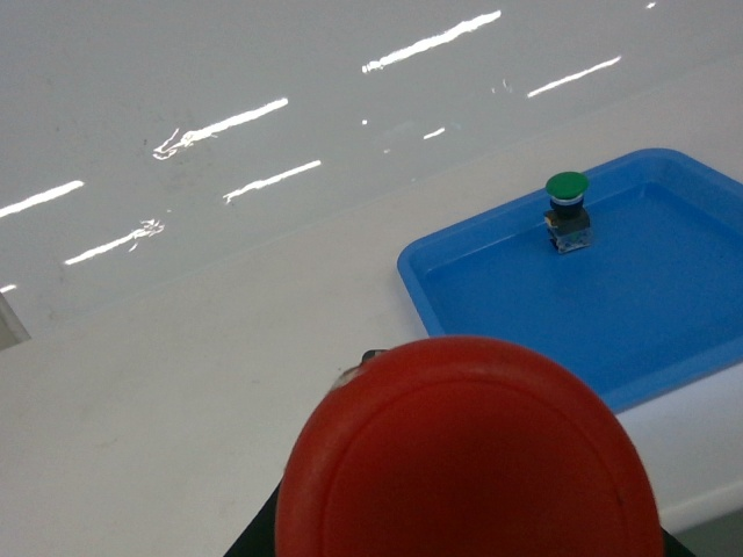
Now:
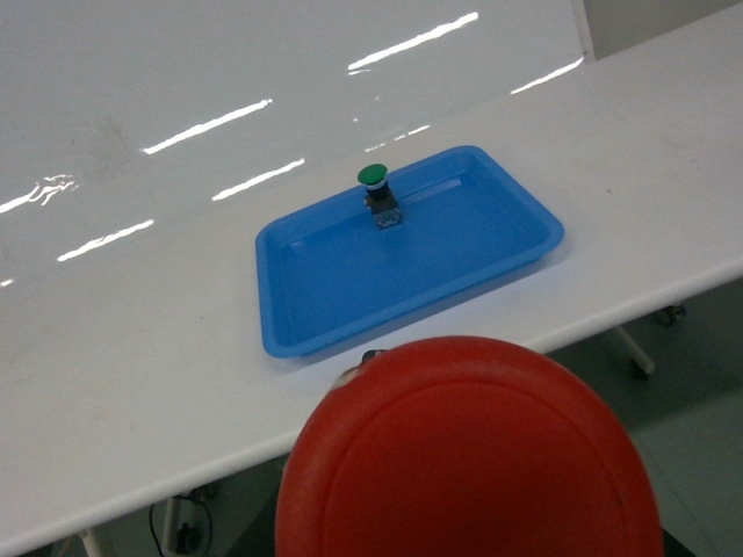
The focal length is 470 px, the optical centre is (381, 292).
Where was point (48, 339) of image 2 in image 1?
[127, 387]
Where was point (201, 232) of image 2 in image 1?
[300, 250]
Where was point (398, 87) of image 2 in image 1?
[534, 75]
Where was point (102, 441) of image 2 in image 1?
hidden
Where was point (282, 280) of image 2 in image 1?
[444, 320]
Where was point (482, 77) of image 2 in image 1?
[632, 62]
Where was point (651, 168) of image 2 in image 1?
out of view
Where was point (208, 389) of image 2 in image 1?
hidden
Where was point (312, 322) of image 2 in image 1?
hidden
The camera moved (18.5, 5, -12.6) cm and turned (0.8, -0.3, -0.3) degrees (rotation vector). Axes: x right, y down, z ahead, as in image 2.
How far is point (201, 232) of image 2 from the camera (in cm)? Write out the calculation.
In image 1: (300, 250)
Lens distortion: small
Corrected for the turn = (300, 250) rotated by (-0.8, 0.3, 0.3) degrees = (303, 256)
Parallax in x = 303 - 201 = 102 px
Pixels from centre = 303 - 381 = -78 px
Depth = (focal length × move right - pixels from centre × move ahead) / parallax = (470 × 18.5 - (-78) × (-12.6)) / 102 = (8695 - 982.8) / 102 = 7712.2 / 102 = 75.6 cm
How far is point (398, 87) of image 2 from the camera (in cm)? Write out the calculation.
In image 1: (534, 75)
Lens distortion: small
Corrected for the turn = (534, 75) rotated by (-0.8, 0.3, 0.3) degrees = (537, 83)
Parallax in x = 537 - 398 = 139 px
Pixels from centre = 537 - 381 = 156 px
Depth = (focal length × move right - pixels from centre × move ahead) / parallax = (470 × 18.5 - 156 × (-12.6)) / 139 = (8695 - (-1965.6)) / 139 = 10660.6 / 139 = 76.7 cm
